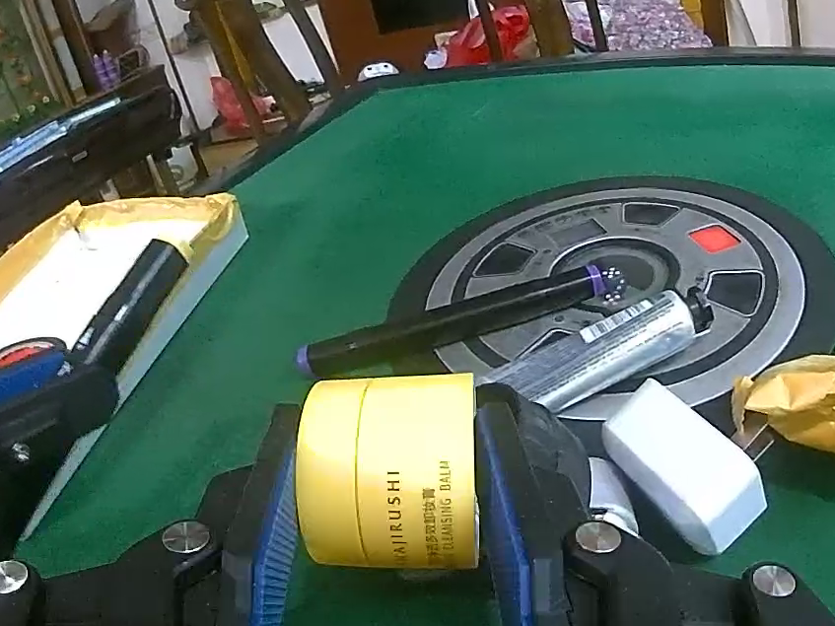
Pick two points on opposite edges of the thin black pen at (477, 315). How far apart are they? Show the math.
True span ≈ 16.1 cm
Endpoints: (298, 366), (622, 275)
Apparent span = sqrt((622 - 298)^2 + (366 - 275)^2) = 337 px
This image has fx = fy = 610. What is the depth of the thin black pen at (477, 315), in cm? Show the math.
Distance = focal length * true span / apparent span = 610 * 16.1 / 337 = 29.1 cm
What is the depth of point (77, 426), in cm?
14.1
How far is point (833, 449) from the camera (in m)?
0.138
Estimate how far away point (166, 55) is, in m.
2.943
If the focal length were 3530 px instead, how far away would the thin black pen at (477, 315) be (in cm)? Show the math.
Distance = focal length * true span / apparent span = 3530 * 16.1 / 337 = 168.6 cm
